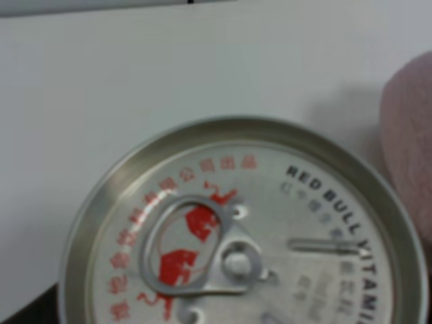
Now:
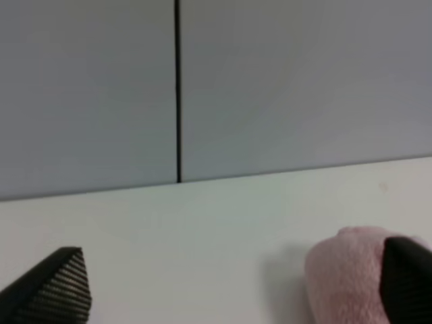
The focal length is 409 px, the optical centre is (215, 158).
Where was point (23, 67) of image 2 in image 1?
out of view
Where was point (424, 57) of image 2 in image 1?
out of view
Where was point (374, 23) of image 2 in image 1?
out of view
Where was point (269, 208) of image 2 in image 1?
[326, 51]
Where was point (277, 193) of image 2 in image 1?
[334, 34]
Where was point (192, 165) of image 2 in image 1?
out of view
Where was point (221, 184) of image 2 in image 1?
[257, 21]
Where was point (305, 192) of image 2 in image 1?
[373, 34]
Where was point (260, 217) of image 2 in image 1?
[313, 60]
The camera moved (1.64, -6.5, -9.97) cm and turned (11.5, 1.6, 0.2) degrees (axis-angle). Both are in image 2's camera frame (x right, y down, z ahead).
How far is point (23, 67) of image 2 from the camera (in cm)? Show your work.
Same point in image 1: out of view, so can't triangulate
Depth: about 31.7 cm
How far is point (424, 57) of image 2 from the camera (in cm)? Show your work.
Same point in image 1: out of view, so can't triangulate
Depth: about 43.2 cm
